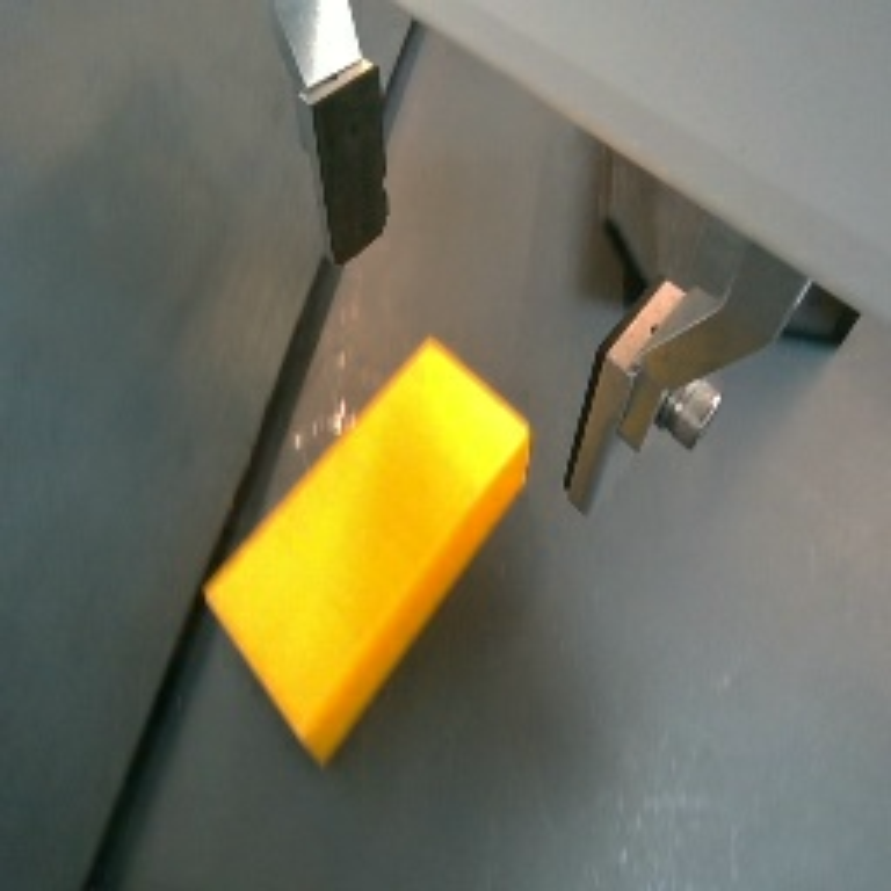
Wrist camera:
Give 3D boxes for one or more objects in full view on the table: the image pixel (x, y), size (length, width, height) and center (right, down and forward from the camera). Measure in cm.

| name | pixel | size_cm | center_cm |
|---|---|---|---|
| yellow rectangular block | [335, 586] | [9.8, 4.8, 2.9] | [-2.1, 2.3, 18.1] |

